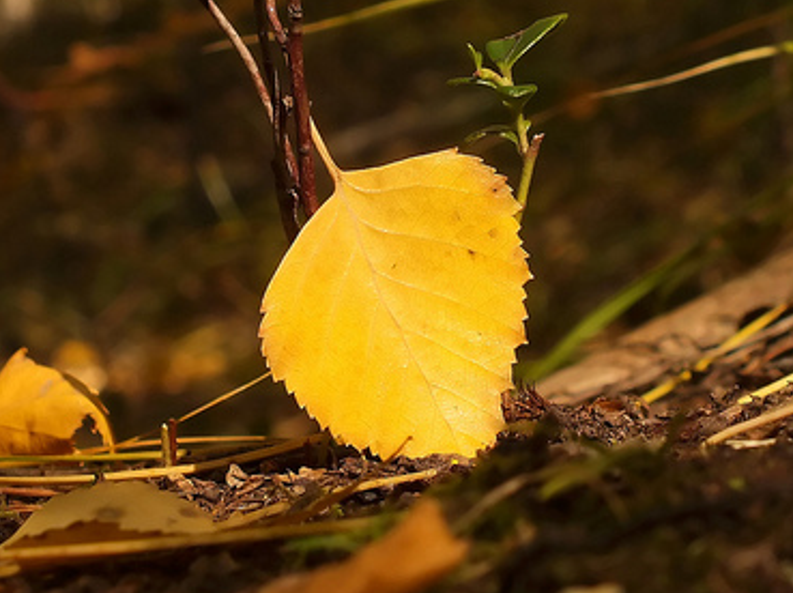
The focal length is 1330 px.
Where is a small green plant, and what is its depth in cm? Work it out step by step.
Pixel: (512, 93)
Edges: (510, 35), (521, 211)
Apparent span = sqrt((521 - 510)**2 + (211 - 35)**2) = 176 px
Actual span ~ 2.4 cm
Depth = focal length * actual span / apparent span = 1330 * 2.4 / 176 = 18.1 cm
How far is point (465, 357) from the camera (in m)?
0.181
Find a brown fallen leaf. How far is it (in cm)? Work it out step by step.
Pixel: (110, 516)
Edges: (5, 542), (226, 523)
Apparent span = sqrt((226 - 5)**2 + (542 - 523)**2) = 222 px
Actual span ~ 2.8 cm
Depth = focal length * actual span / apparent span = 1330 * 2.8 / 222 = 16.8 cm
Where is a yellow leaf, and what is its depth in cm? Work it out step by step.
Pixel: (402, 306)
Edges: (370, 447), (439, 153)
Apparent span = sqrt((439 - 370)**2 + (447 - 153)**2) = 302 px
Actual span ~ 4.1 cm
Depth = focal length * actual span / apparent span = 1330 * 4.1 / 302 = 18.1 cm
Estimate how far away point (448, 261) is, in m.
0.183
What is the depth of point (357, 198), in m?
0.187
